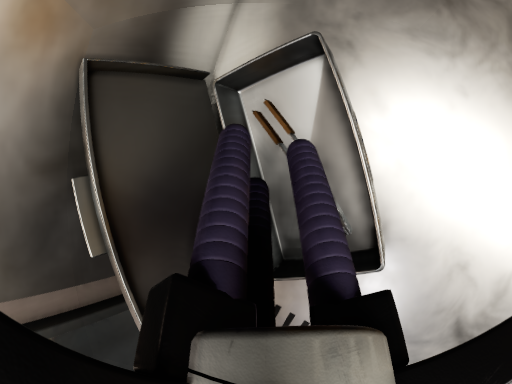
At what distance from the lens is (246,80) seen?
18.1 centimetres

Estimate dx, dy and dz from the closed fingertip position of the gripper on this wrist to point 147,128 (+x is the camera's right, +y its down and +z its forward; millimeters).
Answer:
(-68, -15, -11)

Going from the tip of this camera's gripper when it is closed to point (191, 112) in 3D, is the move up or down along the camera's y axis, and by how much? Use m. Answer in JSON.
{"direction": "up", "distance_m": 0.033}

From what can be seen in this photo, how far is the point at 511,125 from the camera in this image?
0.097 m

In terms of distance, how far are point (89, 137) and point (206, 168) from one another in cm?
8.0

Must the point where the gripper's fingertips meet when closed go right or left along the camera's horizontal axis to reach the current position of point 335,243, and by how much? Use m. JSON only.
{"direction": "right", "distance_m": 0.021}

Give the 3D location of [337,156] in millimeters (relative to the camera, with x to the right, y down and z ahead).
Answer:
(59, -26, 167)

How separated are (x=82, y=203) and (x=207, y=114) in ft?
0.347

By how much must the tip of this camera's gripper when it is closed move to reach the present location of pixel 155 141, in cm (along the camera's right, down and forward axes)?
(-6.4, -0.8, -0.8)

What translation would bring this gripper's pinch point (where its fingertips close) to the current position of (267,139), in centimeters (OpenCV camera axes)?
(0.5, -2.1, 5.3)

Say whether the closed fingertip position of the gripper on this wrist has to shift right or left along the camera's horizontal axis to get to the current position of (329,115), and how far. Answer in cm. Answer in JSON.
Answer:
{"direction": "right", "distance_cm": 4.9}

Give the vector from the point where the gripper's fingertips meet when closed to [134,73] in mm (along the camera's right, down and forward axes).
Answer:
(-80, -52, -15)

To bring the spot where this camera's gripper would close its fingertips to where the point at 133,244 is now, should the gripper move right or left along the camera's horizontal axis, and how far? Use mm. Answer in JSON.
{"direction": "left", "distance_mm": 68}

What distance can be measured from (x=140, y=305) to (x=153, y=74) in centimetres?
13.9

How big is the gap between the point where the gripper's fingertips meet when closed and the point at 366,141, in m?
0.078

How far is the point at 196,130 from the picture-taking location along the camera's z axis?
0.156m

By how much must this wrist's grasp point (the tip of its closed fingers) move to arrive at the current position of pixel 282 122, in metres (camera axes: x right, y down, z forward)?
(0.015, -0.030, 0.034)

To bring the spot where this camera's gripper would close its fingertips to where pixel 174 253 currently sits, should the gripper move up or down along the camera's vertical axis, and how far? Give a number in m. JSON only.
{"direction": "down", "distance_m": 0.057}

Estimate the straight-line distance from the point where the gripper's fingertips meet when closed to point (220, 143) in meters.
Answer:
0.038

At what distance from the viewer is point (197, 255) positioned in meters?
0.063
